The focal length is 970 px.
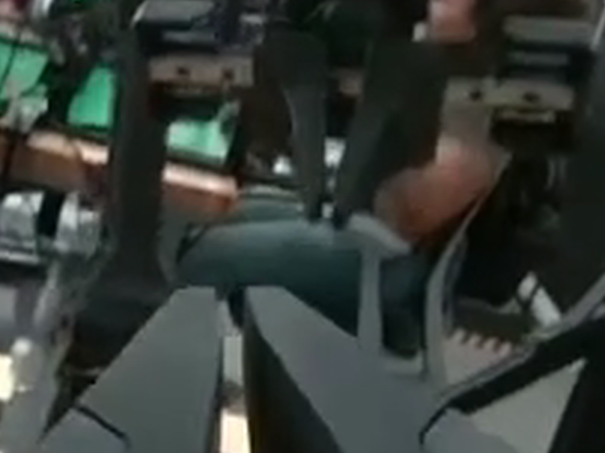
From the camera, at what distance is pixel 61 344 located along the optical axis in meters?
0.72

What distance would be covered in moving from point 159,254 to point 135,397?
64.0cm

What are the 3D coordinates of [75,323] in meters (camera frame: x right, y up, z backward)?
(-0.166, -0.071, -0.692)

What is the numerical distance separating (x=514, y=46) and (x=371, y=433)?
345mm

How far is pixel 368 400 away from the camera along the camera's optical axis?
0.258 ft

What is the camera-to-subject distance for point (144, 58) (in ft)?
1.36

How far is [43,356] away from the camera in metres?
0.84

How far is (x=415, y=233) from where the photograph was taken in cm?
211.2

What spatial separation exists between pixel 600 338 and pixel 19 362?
0.47m

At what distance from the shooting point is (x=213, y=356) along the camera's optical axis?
0.283 feet

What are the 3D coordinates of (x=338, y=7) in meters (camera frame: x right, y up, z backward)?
(0.013, 0.090, -0.397)

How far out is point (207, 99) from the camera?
43.0 centimetres

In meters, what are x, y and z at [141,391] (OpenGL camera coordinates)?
(-0.013, -0.013, -0.077)

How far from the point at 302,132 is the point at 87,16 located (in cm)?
157.5

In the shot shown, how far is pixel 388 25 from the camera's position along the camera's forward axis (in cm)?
39.7

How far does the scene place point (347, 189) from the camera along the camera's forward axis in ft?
1.21
